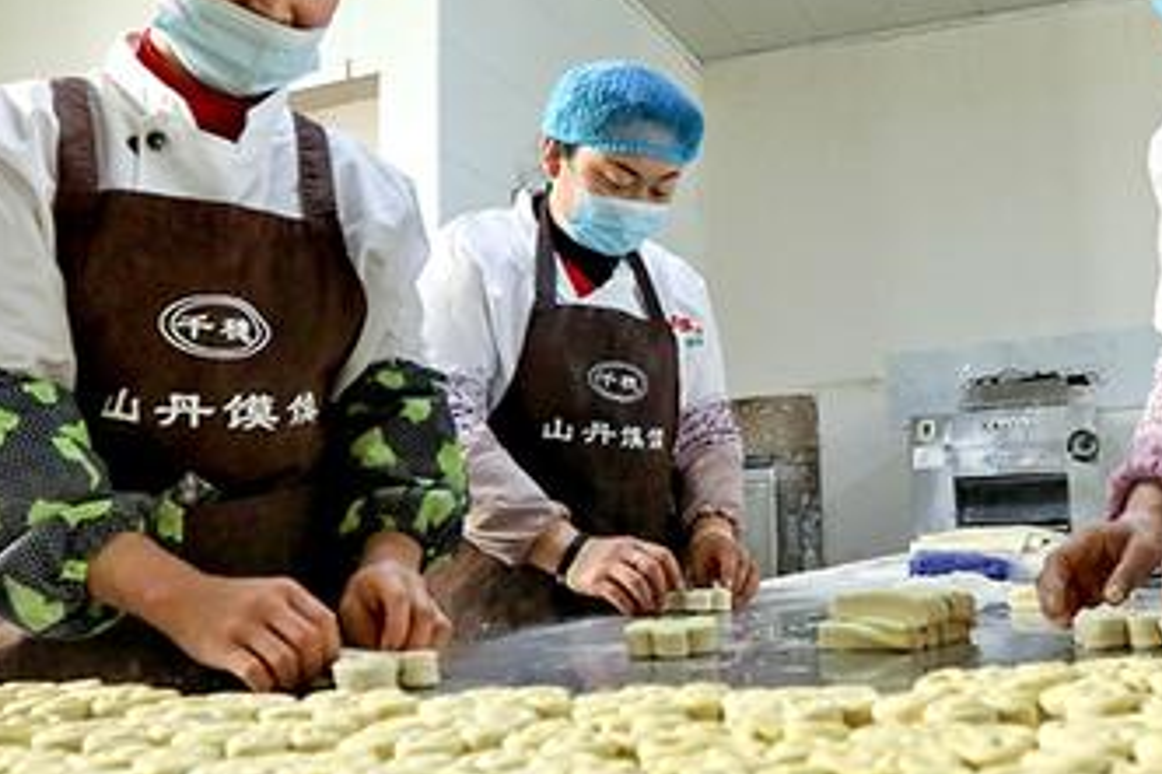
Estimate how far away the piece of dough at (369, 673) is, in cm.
120.7
